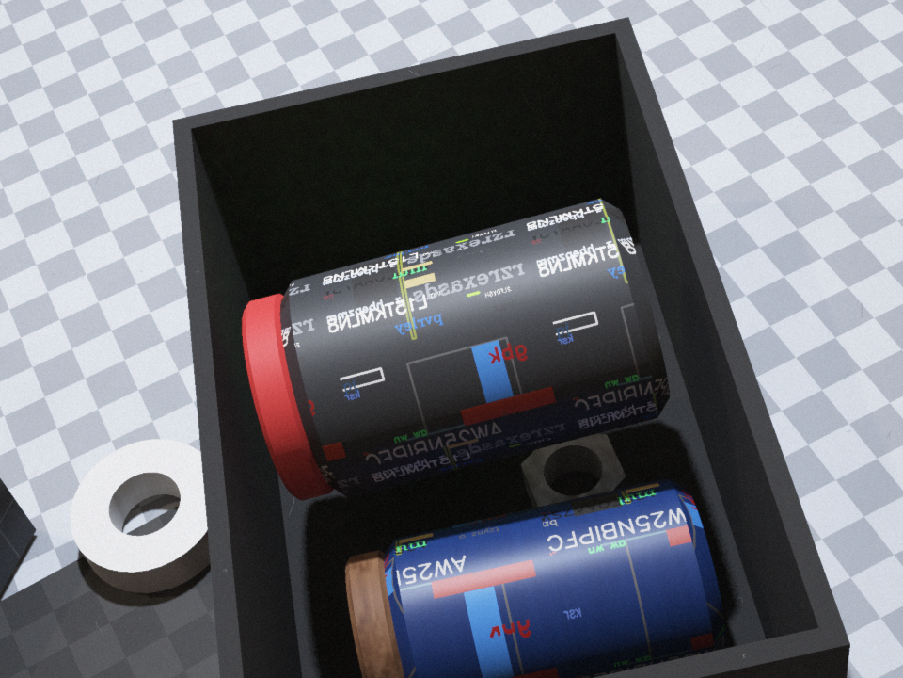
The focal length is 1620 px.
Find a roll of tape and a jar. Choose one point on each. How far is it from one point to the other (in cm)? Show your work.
Roll of tape: at (124, 491), depth ~ 71.1 cm
Jar: at (542, 591), depth ~ 58.5 cm
Difference across the image ~ 17.8 cm
Depth difference = 71.1 - 58.5 = 12.6 cm
Distance = sqrt(difference across the image**2 + depth difference**2) = sqrt(17.8**2 + 12.6**2) = 21.8 cm
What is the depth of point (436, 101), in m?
0.698
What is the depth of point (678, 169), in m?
0.634
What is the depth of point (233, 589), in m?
0.550
